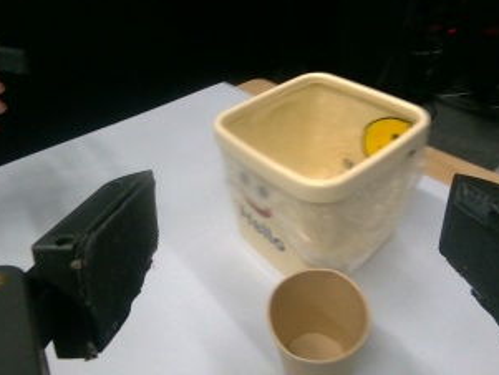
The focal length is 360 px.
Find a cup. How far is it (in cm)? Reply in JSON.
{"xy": [319, 321], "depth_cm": 31.1}
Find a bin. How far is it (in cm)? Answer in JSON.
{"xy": [319, 166], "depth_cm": 45.9}
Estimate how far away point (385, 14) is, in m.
1.571
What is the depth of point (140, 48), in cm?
88.7
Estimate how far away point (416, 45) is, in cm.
172.7
